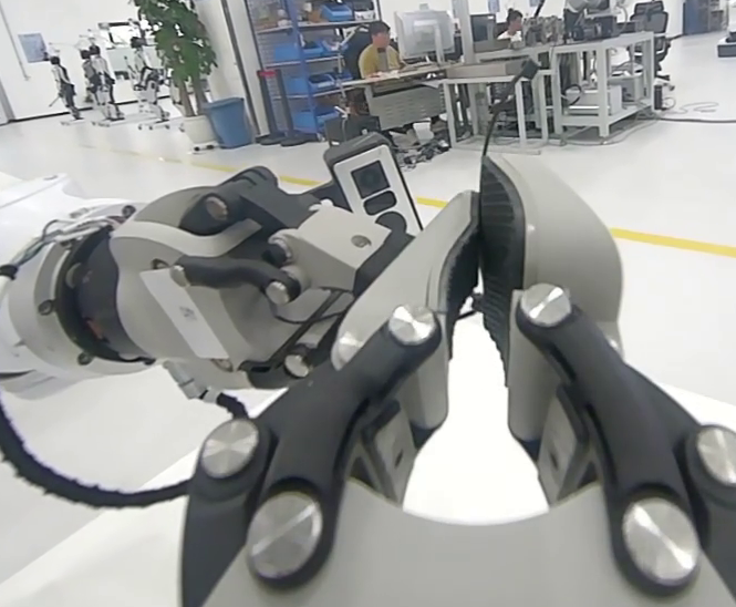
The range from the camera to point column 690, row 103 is three hundred seventy-seven centimetres.
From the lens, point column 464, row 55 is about three hundred sixty-eight centimetres away.
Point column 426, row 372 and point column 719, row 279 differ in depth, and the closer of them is point column 426, row 372.
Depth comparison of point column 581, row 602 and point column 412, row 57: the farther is point column 412, row 57.
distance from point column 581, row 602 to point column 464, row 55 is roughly four hundred twenty-four centimetres
